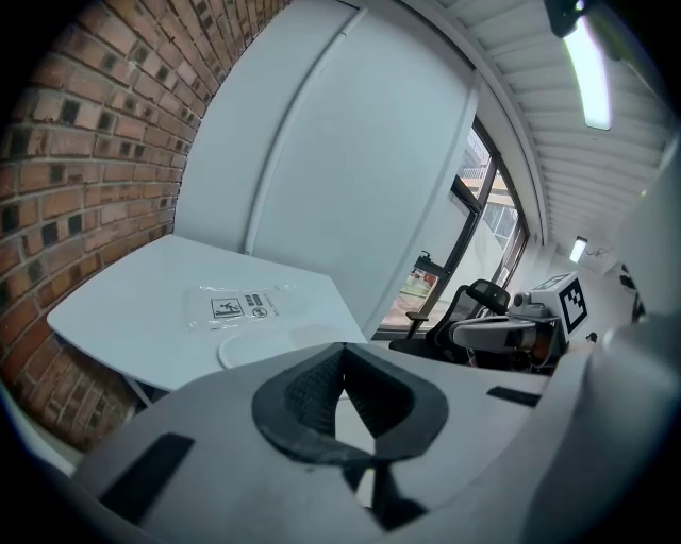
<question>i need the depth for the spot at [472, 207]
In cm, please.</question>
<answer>143.3 centimetres</answer>
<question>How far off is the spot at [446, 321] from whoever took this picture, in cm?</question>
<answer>117.0 centimetres</answer>
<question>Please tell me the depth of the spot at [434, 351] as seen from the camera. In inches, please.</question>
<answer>44.1 inches</answer>
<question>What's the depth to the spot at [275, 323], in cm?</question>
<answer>39.1 centimetres</answer>
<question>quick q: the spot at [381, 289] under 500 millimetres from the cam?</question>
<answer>no</answer>
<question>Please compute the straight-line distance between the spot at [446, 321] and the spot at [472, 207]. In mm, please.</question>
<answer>1288 millimetres</answer>
